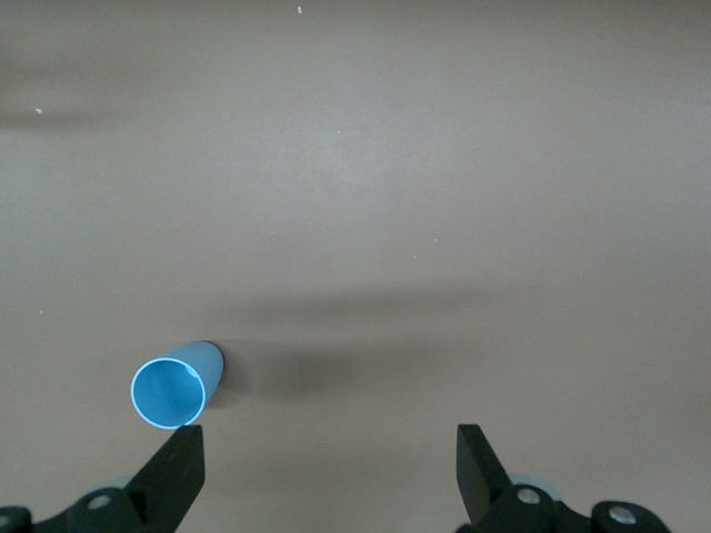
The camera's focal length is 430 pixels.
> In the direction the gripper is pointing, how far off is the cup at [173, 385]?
34.4 centimetres
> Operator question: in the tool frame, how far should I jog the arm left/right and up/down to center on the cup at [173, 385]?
21.4 centimetres to the left / 10.7 centimetres down
